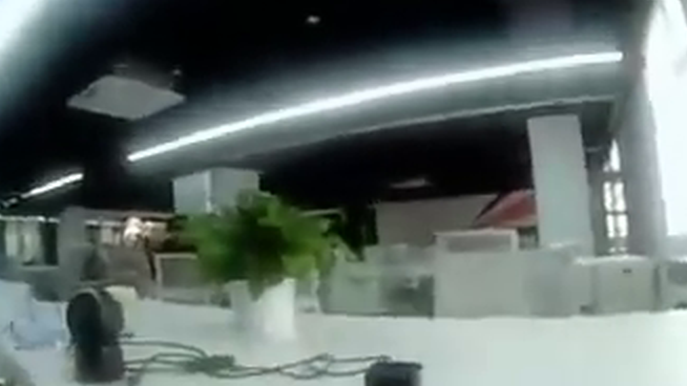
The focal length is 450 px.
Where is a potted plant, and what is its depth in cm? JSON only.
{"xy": [259, 244], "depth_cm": 91.6}
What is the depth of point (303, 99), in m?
4.34
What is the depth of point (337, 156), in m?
5.29
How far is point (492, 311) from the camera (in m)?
1.50
